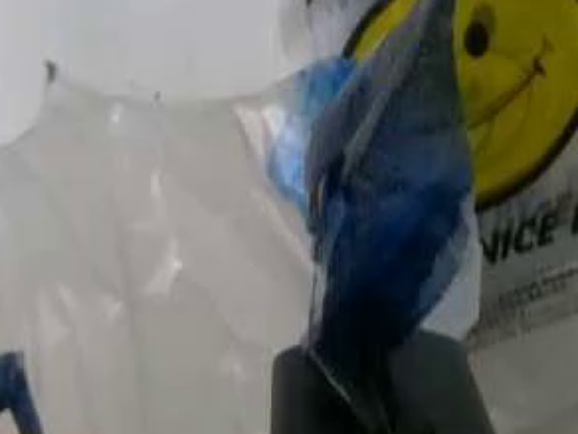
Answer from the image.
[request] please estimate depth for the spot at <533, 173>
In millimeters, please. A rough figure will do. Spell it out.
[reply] Three hundred ninety-one millimetres
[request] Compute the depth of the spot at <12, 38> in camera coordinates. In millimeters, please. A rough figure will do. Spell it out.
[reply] Five hundred eighty-seven millimetres
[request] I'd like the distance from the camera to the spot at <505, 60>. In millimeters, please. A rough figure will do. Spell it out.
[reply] Three hundred eighty-one millimetres
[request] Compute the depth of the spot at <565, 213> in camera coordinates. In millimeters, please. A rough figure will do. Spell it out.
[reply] Three hundred ninety-two millimetres
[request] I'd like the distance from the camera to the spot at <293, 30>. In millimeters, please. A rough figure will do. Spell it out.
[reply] Four hundred thirty-six millimetres
